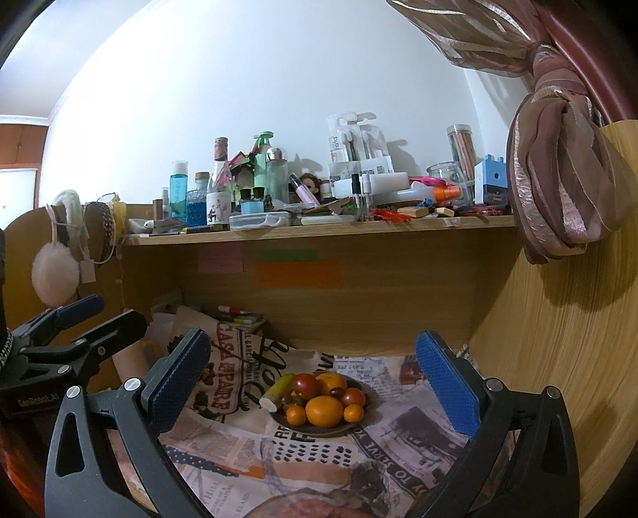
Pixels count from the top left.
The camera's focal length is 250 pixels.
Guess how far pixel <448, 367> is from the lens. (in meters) about 0.077m
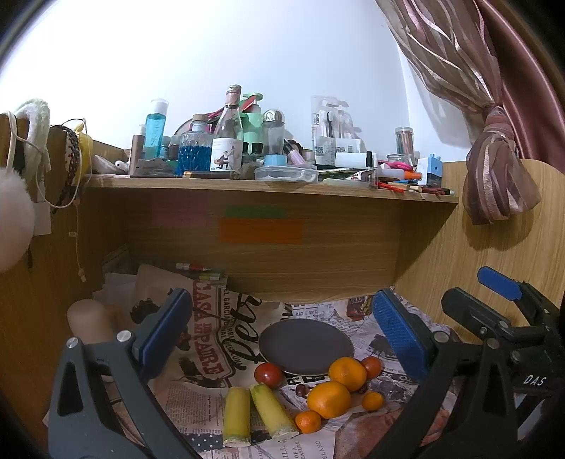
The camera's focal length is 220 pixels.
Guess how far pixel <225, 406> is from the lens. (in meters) about 0.224m
